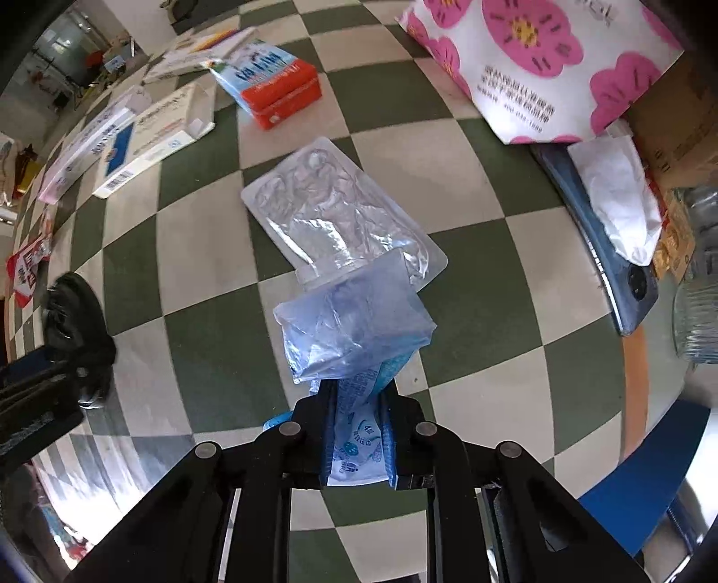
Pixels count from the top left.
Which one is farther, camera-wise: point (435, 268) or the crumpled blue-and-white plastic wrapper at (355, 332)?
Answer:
The more distant is point (435, 268).
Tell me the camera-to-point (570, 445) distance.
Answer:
About 0.122m from the camera.
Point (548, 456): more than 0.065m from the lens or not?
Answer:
Yep.
